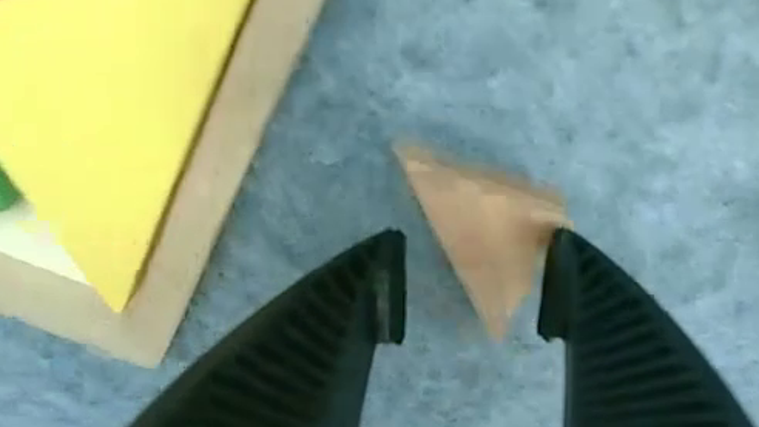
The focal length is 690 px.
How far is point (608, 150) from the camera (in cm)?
12.7
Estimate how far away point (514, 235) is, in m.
0.128
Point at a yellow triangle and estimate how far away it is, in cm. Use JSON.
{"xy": [84, 74], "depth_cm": 11.6}
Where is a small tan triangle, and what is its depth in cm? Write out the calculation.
Location: (491, 222)
Opposite edges: (443, 245), (543, 191)
Span in pixels = sqrt((543 - 443)^2 + (245 - 191)^2) = 114 px
Real span: about 2.1 cm
Distance from the camera = focal length * real span / span in pixels = 690 * 2.1 / 114 = 12.7 cm
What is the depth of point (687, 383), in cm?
8.8
